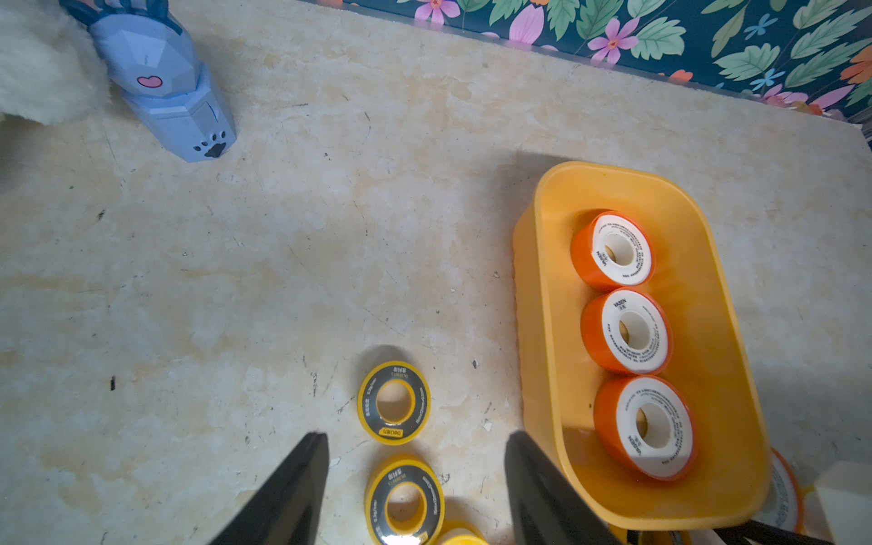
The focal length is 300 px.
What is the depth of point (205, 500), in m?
0.20
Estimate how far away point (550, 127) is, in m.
0.36
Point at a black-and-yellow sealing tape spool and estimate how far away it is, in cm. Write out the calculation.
Position in the image: (404, 470)
Edges: (365, 500), (444, 500)
Size in the image = 444 - 365 = 79 px
Real size ~ 5.4 cm
Depth = focal length * real size / size in the image = 300 * 5.4 / 79 = 20.5 cm
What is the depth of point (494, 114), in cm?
34.8
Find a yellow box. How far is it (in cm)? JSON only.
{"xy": [719, 494], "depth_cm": 20.6}
